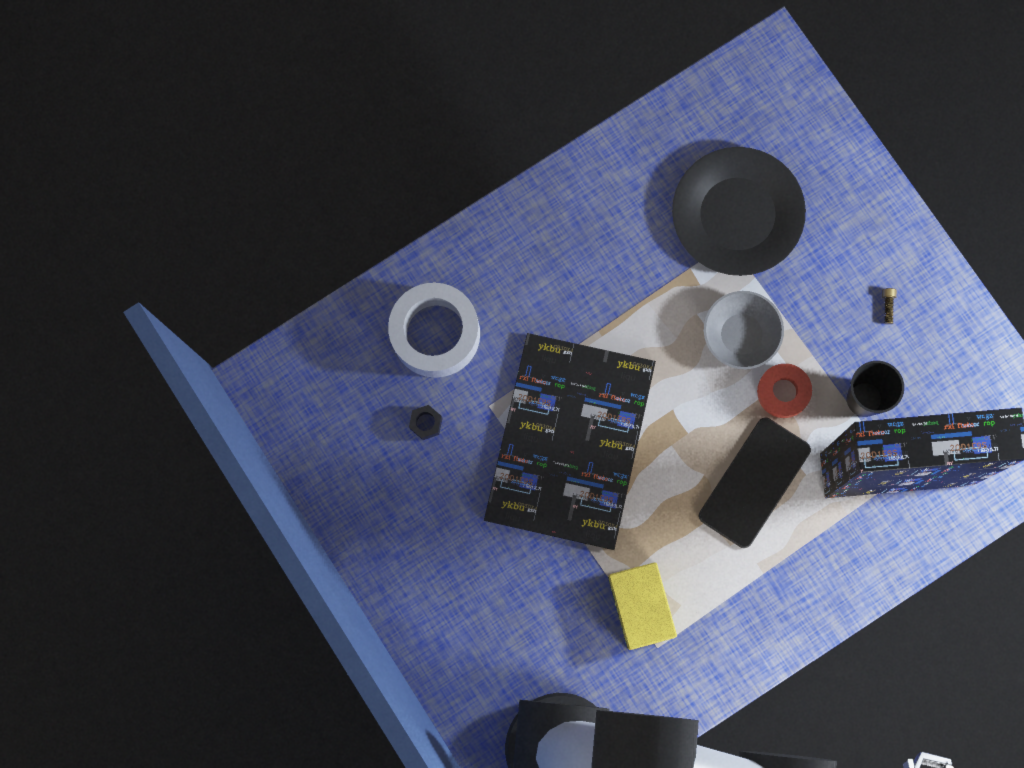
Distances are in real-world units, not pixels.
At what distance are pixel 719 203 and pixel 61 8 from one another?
1.430 metres

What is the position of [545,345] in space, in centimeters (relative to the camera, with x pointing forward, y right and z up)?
(228.4, 4.3, 5.0)

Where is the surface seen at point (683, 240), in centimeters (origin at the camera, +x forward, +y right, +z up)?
(229.3, 22.3, 18.7)

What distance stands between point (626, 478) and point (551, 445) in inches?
4.13

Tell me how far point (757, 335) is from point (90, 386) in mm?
1285

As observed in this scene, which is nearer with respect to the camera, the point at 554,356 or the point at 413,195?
the point at 554,356

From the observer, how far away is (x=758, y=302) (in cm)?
227.3

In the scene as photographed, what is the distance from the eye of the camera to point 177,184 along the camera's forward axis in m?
3.086

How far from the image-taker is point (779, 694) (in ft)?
9.535

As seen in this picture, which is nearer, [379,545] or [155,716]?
[379,545]

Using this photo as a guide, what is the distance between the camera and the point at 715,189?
2317mm

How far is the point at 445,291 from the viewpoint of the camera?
2262 millimetres

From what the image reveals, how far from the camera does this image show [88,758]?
2.925 meters

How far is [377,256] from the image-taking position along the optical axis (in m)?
3.053

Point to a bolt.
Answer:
(889,304)

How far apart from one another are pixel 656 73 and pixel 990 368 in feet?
3.412

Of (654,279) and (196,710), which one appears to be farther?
(196,710)

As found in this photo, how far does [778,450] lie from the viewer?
225.3 centimetres
